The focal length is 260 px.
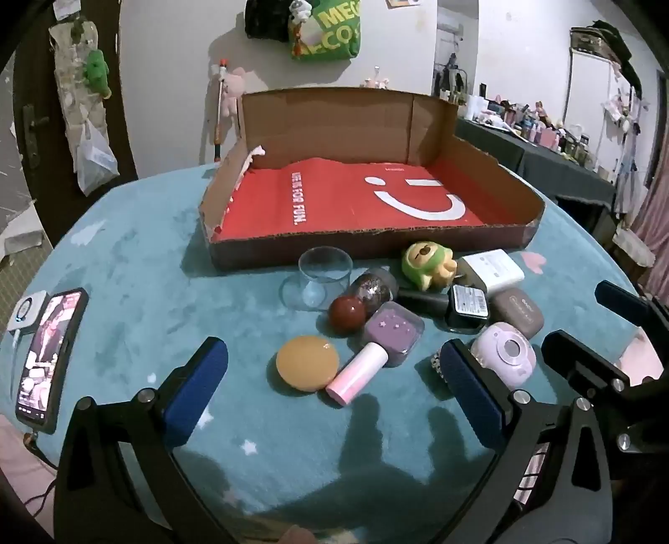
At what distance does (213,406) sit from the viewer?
0.134 meters

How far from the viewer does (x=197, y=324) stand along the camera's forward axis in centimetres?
17.9

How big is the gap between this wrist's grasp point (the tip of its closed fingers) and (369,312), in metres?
0.054

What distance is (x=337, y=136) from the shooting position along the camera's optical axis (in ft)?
1.298

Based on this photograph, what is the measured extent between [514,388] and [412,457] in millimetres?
83

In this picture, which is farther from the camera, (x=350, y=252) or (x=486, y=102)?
(x=486, y=102)

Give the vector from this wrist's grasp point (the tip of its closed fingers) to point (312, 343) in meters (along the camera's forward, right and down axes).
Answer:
(0.026, -0.012, 0.013)

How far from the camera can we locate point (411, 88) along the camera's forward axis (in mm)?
1114

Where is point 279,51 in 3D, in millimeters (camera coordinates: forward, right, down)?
(910, -256, -1050)

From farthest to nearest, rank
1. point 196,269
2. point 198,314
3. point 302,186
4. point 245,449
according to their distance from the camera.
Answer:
point 302,186 > point 196,269 > point 198,314 > point 245,449

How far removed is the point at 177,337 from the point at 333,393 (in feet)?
0.414

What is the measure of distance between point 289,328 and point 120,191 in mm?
502

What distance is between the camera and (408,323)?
0.550ft

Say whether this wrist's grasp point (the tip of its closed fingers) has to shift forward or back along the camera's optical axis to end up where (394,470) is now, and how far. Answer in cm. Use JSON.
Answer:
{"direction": "back", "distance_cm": 2.2}

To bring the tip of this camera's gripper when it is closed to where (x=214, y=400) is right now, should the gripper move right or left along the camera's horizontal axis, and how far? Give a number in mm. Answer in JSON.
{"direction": "left", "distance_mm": 75}

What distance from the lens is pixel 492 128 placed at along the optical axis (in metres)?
1.001

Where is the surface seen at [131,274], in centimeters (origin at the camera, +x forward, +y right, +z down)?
(21.7, -21.5, 0.8)

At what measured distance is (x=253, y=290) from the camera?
0.680 ft

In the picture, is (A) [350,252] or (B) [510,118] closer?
(A) [350,252]

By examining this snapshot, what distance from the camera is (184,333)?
0.567 ft

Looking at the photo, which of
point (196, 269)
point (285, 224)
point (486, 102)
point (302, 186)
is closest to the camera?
point (196, 269)

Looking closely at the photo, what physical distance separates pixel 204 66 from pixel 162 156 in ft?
1.900

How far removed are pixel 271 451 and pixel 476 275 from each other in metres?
0.201

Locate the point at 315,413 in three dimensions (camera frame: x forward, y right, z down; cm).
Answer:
(13.7, -1.0, 8.7)

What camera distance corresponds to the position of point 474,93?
1.104m

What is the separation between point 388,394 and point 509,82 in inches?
74.31

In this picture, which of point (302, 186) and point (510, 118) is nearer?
point (302, 186)
